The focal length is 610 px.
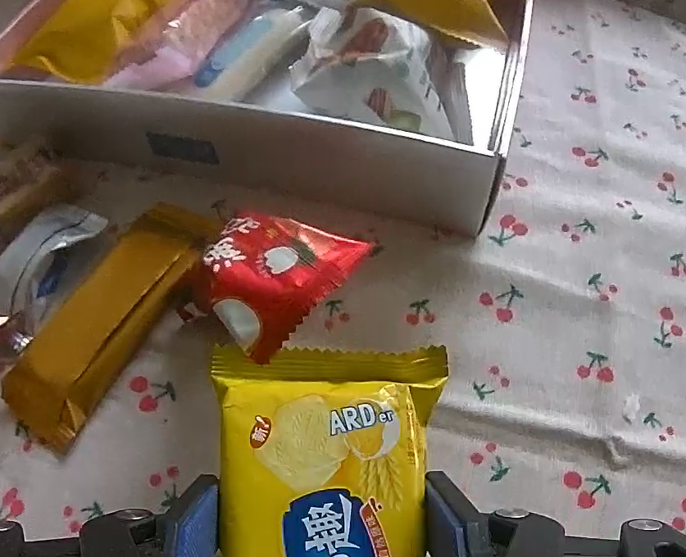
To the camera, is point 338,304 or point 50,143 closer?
point 338,304

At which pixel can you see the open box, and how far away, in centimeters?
(240,147), 23.3 centimeters

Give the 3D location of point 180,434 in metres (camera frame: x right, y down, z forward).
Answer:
(-0.054, 0.052, 0.195)

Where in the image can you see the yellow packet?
[330, 504]

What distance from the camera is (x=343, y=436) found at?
129 mm

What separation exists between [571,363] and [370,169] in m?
0.102

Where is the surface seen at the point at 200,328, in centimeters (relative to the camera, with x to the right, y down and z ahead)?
(-5.2, 1.8, 21.7)

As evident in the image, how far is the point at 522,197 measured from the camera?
0.252 meters

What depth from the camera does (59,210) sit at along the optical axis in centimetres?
24.2

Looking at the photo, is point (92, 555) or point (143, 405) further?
point (143, 405)

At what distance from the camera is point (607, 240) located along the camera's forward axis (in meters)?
0.239

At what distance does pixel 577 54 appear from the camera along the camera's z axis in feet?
1.022

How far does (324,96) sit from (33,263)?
131 millimetres

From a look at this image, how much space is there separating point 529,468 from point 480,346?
1.87 inches

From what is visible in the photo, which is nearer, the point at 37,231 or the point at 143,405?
the point at 143,405

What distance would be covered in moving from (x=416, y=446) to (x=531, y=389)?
8.8 cm

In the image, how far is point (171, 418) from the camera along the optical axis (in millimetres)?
198

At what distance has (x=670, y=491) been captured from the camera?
182 millimetres

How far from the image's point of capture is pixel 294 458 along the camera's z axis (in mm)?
127
